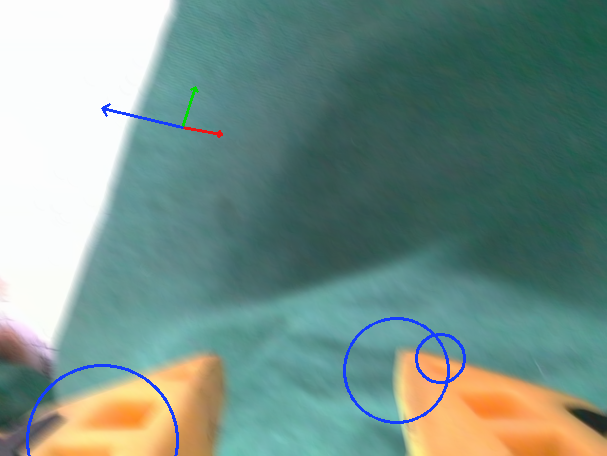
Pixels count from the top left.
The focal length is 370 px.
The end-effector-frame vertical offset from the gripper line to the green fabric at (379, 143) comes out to 5 centimeters up.
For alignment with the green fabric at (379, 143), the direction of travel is right.
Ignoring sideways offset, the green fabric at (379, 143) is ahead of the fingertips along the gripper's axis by 5 centimeters.
